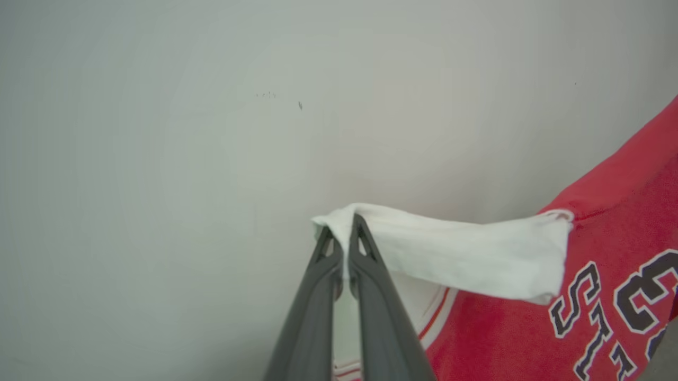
(1) The pale wall at [212, 132] — depth (metres)? Round it.
Solution: 0.27 m.
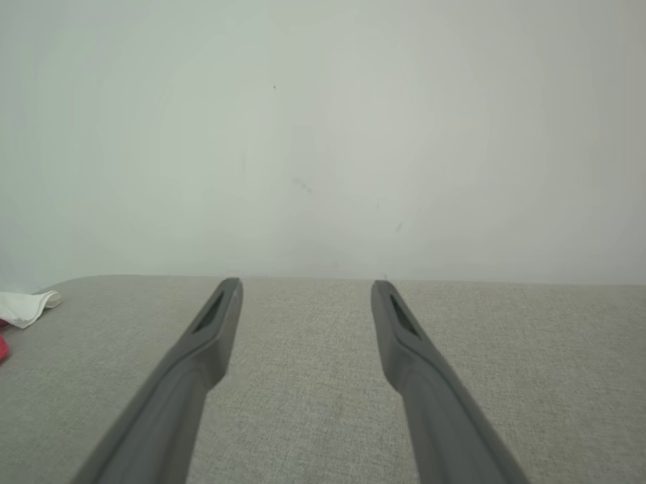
(2) Pixel [97, 70] — depth (metres)? Round it.
Solution: 0.58 m.
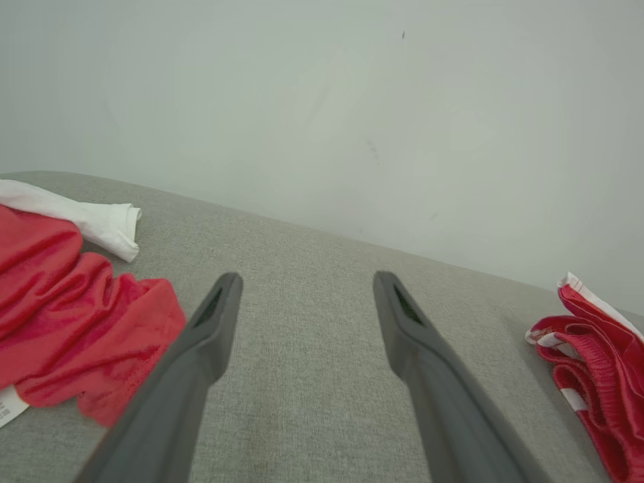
(3) The folded garment at [622, 382] — depth (metres)? Round it.
Solution: 0.22 m.
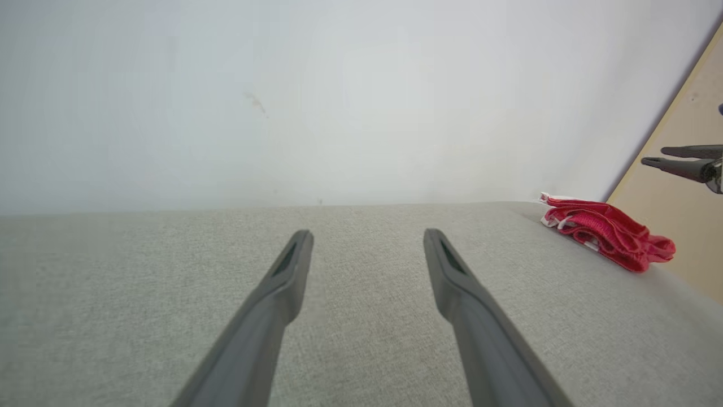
(4) The garment at [610, 237] — depth (metres)? Round it.
Solution: 0.36 m.
